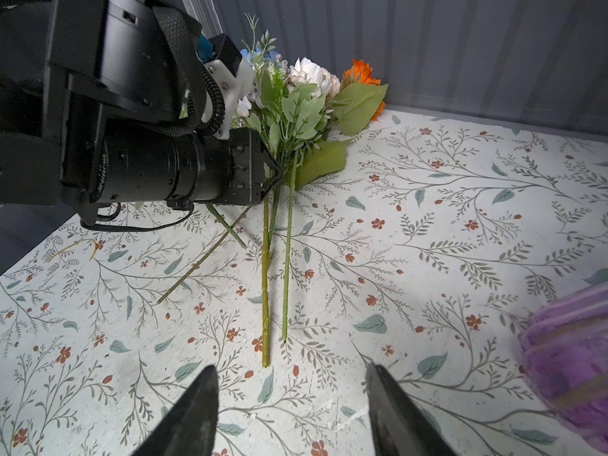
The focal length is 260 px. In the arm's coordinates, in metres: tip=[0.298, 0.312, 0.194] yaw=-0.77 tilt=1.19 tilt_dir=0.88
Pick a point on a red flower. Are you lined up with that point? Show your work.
Red flower: pixel (317, 446)
Spot straight below the gripper: (332, 433)
Error right in the image ≈ -0.014 m
Error up in the image ≈ -0.008 m
Image right, in the arm's axes = (cos(yaw), sin(yaw)) = (cos(-0.77), sin(-0.77)) = (0.718, -0.696)
Image up, in the arm's axes = (-sin(yaw), cos(yaw)) = (0.696, 0.718)
Move = error right × image right + error up × image up = -0.014 × (0.718, -0.696) + (-0.008) × (0.696, 0.718) = (-0.016, 0.004) m
New position = tip + move = (0.298, 0.312) + (-0.016, 0.004) = (0.282, 0.316) m
Length of the move = √((-0.016)² + 0.004²) = 0.016 m
Lined up (within 0.02 m)? 0.016 < 0.02, so yes
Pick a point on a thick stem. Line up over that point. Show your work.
Thick stem: pixel (289, 237)
Spot straight below the gripper: (332, 433)
Error right in the image ≈ -0.035 m
Error up in the image ≈ 0.189 m
Image right, in the arm's axes = (cos(yaw), sin(yaw)) = (cos(-0.77), sin(-0.77)) = (0.718, -0.696)
Image up, in the arm's axes = (-sin(yaw), cos(yaw)) = (0.696, 0.718)
Move = error right × image right + error up × image up = -0.035 × (0.718, -0.696) + 0.189 × (0.696, 0.718) = (0.106, 0.160) m
New position = tip + move = (0.298, 0.312) + (0.106, 0.160) = (0.404, 0.472) m
Length of the move = √(0.106² + 0.160²) = 0.192 m
Lined up before moving (within 0.02 m)? 0.192 ≥ 0.02, so no
